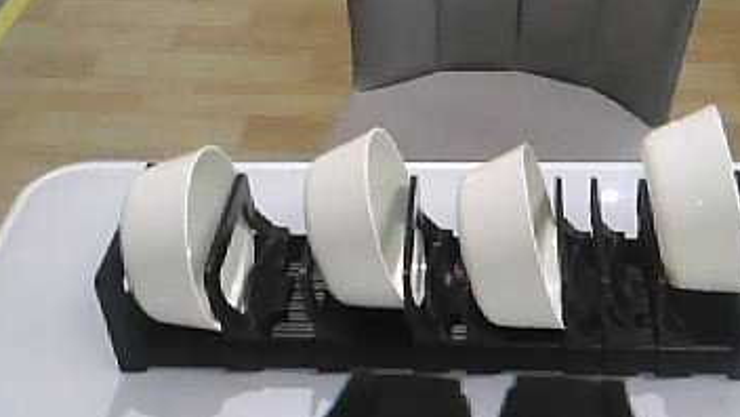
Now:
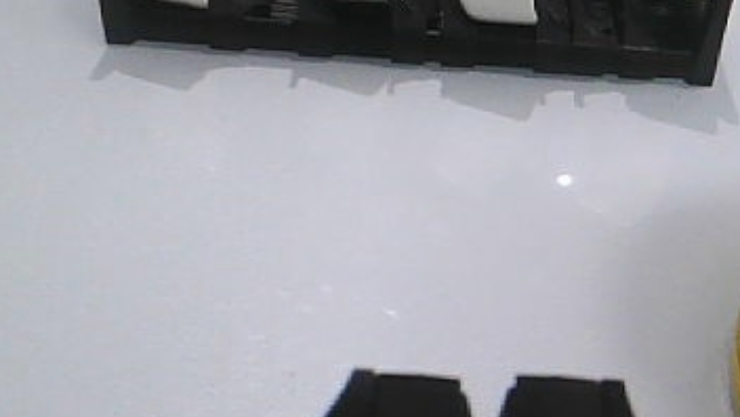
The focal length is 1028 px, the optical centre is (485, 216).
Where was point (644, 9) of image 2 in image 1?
[679, 298]
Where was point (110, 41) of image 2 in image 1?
[124, 369]
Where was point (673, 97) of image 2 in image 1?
[715, 398]
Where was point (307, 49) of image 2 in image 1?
[327, 365]
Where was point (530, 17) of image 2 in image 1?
[557, 323]
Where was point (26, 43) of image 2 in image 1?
[39, 377]
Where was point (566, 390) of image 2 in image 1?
on the gripper
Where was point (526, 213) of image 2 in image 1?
out of view
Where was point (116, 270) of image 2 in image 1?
out of view
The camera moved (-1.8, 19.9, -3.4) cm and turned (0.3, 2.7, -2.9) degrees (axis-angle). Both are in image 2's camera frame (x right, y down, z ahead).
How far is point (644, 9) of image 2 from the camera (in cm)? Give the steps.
Match in image 1: (679, 298)
Lens distortion: small
Without the rotation = (679, 298) rotated by (-0.3, -2.7, 2.9) degrees = (625, 311)
Shift in y = 311 - 9 = 302 px
Pixels from centre = 311 - 216 = 95 px
Depth = (focal length · move down - pixels from centre · move ahead) / shift = (1028 · 19.9 - 95 · (-3.4)) / 302 = (20457.2 - (-323)) / 302 = 20780.2 / 302 = 68.8 cm
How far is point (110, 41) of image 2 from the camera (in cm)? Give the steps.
Match in image 1: (124, 369)
Lens distortion: small
Without the rotation = (124, 369) rotated by (-0.3, -2.7, 2.9) degrees = (61, 357)
Shift in y = 357 - 41 = 316 px
Pixels from centre = 357 - 216 = 141 px
Depth = (focal length · move down - pixels from centre · move ahead) / shift = (1028 · 19.9 - 141 · (-3.4)) / 316 = (20457.2 - (-479.4)) / 316 = 20936.6 / 316 = 66.3 cm
